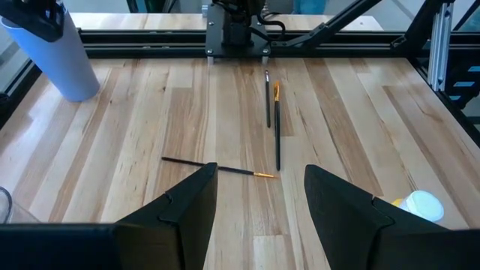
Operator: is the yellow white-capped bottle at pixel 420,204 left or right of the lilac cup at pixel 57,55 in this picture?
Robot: Right.
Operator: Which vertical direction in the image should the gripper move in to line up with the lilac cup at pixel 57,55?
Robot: Up.
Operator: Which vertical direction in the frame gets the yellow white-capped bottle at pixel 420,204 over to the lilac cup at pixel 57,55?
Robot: Up.
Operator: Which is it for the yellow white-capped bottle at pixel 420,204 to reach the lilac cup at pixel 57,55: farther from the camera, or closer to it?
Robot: Farther.
